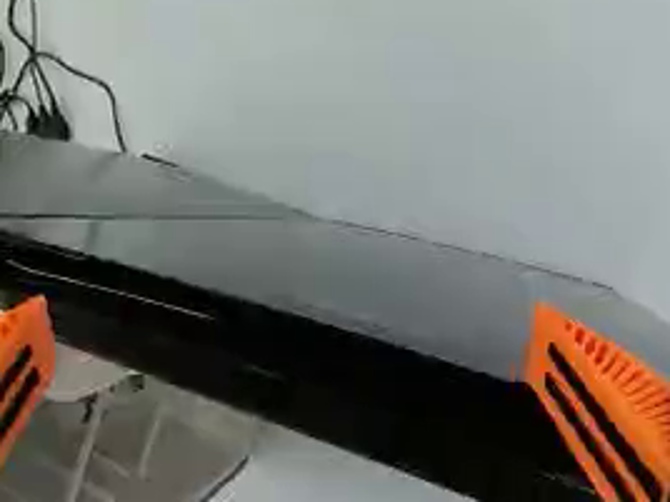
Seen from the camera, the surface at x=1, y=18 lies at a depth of 126.5 cm.
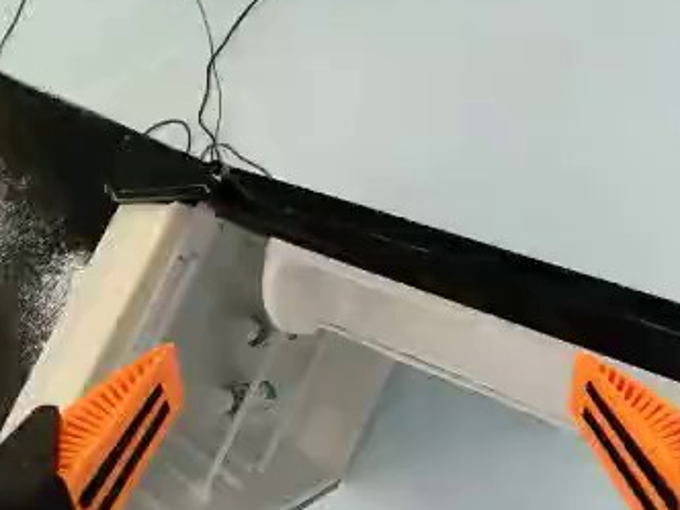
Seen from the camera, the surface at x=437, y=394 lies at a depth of 104.8 cm.
